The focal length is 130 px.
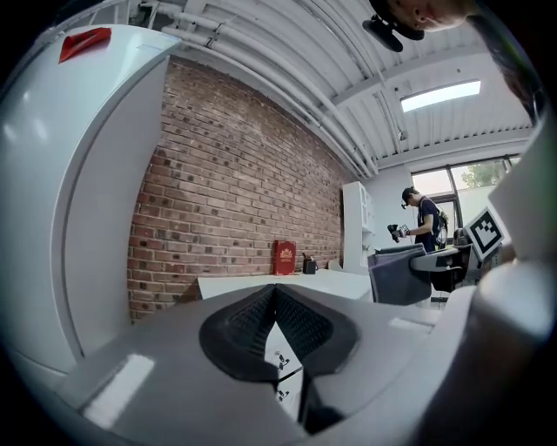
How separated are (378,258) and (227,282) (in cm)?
72.7

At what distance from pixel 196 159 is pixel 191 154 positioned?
0.046m

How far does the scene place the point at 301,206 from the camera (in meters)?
1.314

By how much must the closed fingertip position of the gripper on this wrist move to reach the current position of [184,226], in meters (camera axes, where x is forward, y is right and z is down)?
(0.549, -0.529, -0.020)

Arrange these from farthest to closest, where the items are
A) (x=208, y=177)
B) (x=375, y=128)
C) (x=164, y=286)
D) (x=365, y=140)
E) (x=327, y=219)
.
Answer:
(x=365, y=140), (x=375, y=128), (x=327, y=219), (x=208, y=177), (x=164, y=286)

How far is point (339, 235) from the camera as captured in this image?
6.006 ft

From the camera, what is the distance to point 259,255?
3.138ft

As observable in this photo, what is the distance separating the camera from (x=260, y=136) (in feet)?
3.490

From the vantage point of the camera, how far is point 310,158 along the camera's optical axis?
5.032ft

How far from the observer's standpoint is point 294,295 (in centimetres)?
8.7

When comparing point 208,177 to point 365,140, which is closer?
point 208,177

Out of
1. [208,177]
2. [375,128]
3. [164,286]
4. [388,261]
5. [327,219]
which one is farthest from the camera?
[375,128]

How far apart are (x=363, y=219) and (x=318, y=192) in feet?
2.638

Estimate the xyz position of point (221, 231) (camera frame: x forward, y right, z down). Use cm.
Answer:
(79.5, -34.9, 6.5)

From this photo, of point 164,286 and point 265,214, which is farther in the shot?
point 265,214

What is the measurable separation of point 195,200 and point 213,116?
27.11 inches

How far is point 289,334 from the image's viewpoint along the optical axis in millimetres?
84

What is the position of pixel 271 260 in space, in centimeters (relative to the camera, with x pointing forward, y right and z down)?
(102.2, -3.6, 31.2)

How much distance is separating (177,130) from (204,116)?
0.817 ft

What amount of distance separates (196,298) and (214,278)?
168 millimetres

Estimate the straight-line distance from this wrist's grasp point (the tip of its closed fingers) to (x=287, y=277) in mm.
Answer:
921

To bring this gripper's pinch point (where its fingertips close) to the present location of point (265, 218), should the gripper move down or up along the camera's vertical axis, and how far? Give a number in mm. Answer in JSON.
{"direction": "up", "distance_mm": 75}

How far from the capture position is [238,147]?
918 millimetres

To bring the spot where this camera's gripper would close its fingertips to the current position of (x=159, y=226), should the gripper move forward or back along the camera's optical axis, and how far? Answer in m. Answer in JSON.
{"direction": "forward", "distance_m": 0.461}

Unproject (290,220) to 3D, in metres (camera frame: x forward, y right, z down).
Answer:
(1.191, 0.125, -0.002)

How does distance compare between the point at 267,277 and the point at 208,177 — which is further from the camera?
the point at 267,277

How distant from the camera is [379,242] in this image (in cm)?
241.9
